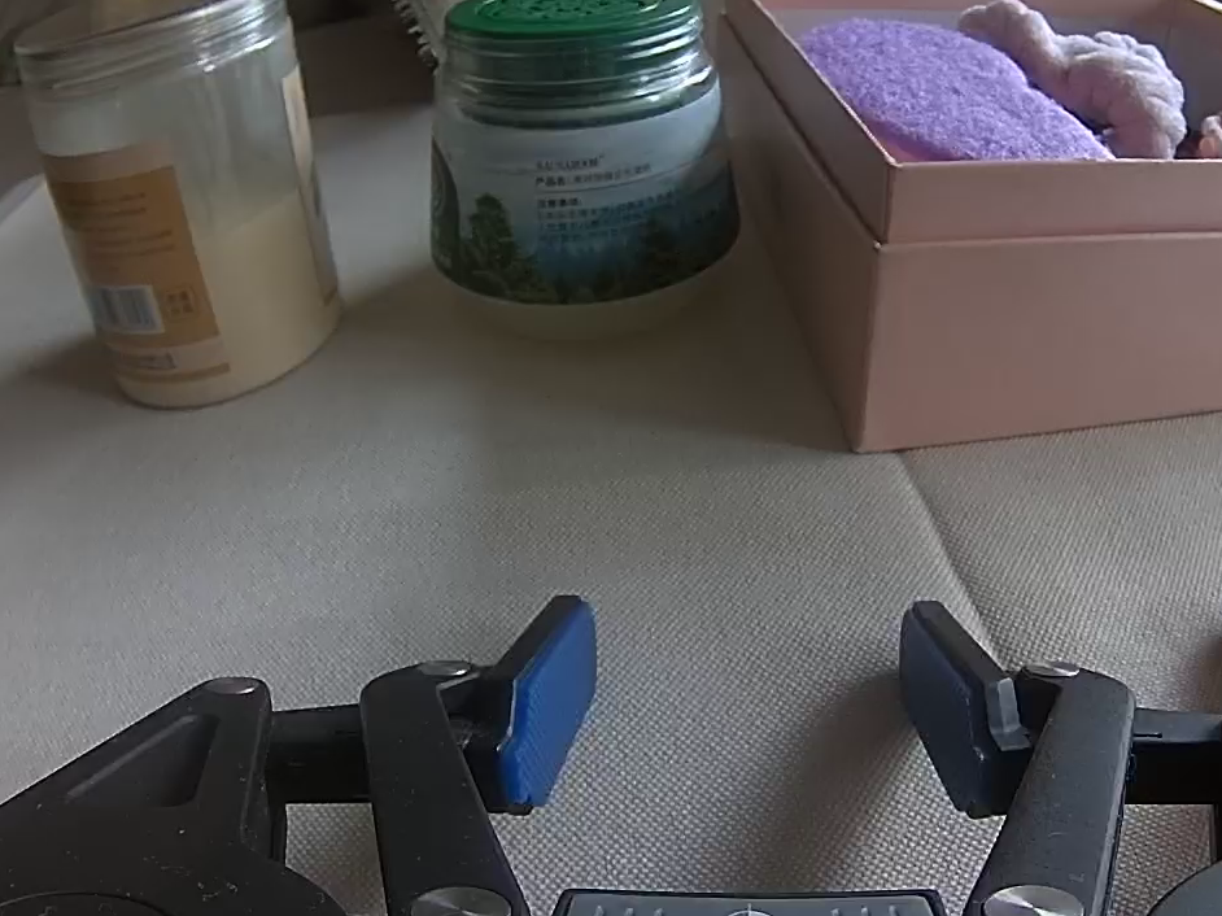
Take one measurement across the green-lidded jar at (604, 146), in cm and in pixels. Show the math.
Actual size ≈ 7.5 cm
Edge pixels: (430, 159), (727, 137)
Size in the image = √((727 − 430)² + (159 − 137)²) = 298 px
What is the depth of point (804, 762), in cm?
15.0
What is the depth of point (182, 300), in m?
0.21
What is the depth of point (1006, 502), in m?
0.20
